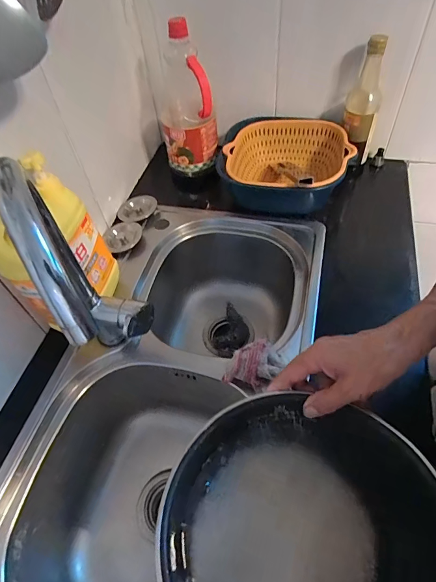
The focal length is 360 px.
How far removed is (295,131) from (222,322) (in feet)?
1.505

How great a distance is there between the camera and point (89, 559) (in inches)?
21.69

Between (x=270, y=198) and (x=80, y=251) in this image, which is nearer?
(x=80, y=251)

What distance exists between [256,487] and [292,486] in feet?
0.123

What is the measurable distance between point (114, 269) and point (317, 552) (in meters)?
0.487

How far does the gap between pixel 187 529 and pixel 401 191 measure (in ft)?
2.677

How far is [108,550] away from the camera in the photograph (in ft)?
1.879

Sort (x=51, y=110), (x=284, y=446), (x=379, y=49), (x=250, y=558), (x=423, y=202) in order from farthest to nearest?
(x=423, y=202) → (x=379, y=49) → (x=51, y=110) → (x=284, y=446) → (x=250, y=558)

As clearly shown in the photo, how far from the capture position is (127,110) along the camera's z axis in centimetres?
82.0

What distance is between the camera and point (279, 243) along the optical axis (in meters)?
0.723

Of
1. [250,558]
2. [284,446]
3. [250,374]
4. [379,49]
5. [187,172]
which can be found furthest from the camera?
[187,172]

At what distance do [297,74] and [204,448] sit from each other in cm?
84.9

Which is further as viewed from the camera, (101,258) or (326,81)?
(326,81)

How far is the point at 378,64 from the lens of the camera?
680 millimetres

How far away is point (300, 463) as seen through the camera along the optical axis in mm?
388

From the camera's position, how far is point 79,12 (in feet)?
2.169

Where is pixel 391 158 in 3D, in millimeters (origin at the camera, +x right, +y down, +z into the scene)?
(401, -306, 839)

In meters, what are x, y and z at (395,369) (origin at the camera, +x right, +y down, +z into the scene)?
(0.161, 0.071, 0.329)

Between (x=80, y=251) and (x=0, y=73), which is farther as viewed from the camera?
(x=80, y=251)

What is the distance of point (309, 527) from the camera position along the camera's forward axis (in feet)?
1.174

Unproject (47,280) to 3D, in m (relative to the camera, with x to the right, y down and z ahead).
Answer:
(-0.118, -0.007, 0.251)

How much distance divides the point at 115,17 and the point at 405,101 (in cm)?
59.0

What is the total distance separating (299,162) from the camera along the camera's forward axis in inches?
33.35
